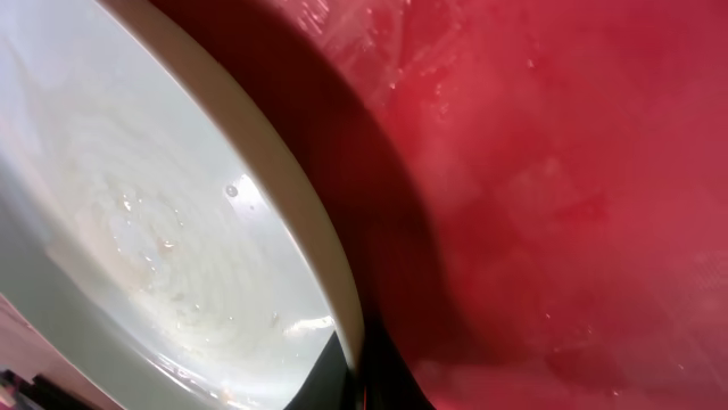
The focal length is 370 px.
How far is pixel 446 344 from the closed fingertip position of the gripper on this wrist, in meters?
0.022

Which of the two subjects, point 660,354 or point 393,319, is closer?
point 660,354

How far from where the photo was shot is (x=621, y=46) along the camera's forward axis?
4.7 cm

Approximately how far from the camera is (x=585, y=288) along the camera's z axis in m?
0.066

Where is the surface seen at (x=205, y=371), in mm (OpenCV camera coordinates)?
(-62, 67, 146)

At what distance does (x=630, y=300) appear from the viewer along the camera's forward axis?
2.49 inches

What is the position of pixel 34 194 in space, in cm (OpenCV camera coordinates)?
(-11.9, -0.3, 13.4)

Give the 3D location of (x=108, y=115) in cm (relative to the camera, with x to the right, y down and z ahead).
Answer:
(-6.1, -2.1, 8.8)

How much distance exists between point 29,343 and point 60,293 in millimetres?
260

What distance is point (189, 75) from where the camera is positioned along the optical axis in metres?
0.065

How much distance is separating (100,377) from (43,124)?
0.342 feet

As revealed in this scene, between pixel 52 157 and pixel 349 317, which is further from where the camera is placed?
pixel 52 157

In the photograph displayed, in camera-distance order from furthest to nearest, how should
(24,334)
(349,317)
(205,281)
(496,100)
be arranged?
(24,334)
(205,281)
(349,317)
(496,100)

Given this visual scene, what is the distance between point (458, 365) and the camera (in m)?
0.090

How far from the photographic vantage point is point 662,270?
0.192 ft

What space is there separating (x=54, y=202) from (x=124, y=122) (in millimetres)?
73

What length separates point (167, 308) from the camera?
0.133 meters

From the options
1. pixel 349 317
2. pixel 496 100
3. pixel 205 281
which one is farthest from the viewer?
pixel 205 281

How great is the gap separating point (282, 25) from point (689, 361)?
0.093 m

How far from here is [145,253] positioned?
0.118 metres

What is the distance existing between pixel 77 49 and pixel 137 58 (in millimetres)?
19

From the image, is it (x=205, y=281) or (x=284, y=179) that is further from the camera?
(x=205, y=281)

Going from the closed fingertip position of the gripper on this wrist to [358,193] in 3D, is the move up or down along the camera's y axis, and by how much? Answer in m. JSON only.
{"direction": "up", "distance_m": 0.037}

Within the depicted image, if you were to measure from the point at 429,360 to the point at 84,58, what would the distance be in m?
0.107

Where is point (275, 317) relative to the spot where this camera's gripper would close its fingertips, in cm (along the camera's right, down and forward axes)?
(-2.3, -0.4, 0.6)

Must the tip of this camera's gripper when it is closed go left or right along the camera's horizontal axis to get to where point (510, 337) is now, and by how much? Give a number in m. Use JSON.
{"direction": "right", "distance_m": 0.032}

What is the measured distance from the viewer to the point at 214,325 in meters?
0.122
